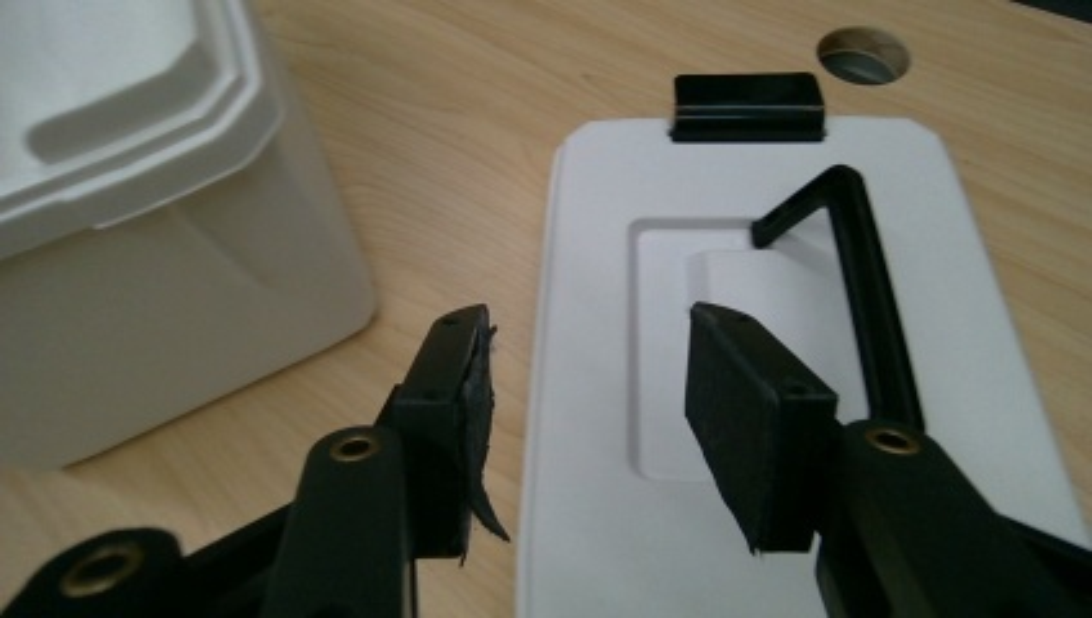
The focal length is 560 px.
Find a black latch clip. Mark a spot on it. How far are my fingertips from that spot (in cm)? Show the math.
Where the fingertips would meet: at (589, 341), depth ≈ 11.2 cm
Black latch clip: at (748, 104), depth ≈ 25.1 cm
Forward = object depth - fingertip depth = 25.1 - 11.2 = 13.9 cm
Right of the fingertips ≈ 8.3 cm
Down from the fingertips ≈ -9.9 cm
Total distance = √(forward² + right² + down²) = √(13.9² + 8.3² + (-9.9)²) = 19.0 cm
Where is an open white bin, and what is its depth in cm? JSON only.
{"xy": [155, 258], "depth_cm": 16.7}
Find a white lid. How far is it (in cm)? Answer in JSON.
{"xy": [722, 194], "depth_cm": 24.6}
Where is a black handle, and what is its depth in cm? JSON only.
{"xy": [876, 297], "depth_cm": 14.6}
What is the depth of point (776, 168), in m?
0.250
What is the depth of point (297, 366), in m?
0.252
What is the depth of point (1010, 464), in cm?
19.0
